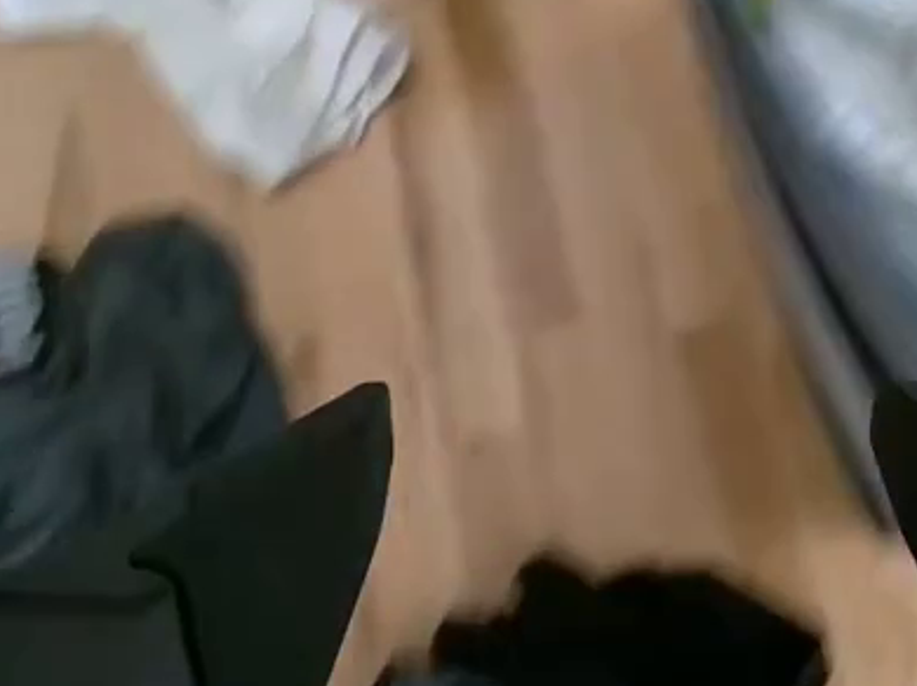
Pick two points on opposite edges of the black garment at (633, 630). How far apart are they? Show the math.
Real span ≈ 16.8 cm
Edge pixels: (440, 630), (802, 630)
Span in the image = 802 - 440 = 362 px
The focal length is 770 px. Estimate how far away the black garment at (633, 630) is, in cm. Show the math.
Distance = focal length * real span / span in the image = 770 * 16.8 / 362 = 35.7 cm
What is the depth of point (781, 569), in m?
0.362
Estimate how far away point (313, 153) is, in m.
0.445
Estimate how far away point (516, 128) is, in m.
0.449
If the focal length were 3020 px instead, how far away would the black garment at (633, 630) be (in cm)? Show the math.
Distance = focal length * real span / span in the image = 3020 * 16.8 / 362 = 140.2 cm
